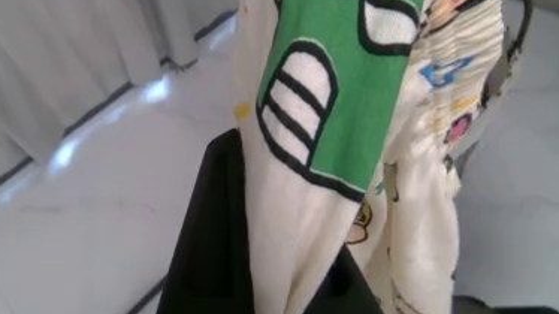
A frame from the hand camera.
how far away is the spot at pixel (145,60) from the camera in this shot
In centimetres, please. 147.5 cm
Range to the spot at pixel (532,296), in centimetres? 114.4 cm
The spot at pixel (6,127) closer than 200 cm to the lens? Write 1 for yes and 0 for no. 1
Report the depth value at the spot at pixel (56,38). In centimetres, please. 127.7 cm
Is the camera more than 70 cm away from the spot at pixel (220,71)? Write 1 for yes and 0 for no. 1
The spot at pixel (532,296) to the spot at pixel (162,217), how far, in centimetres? 88.7 cm
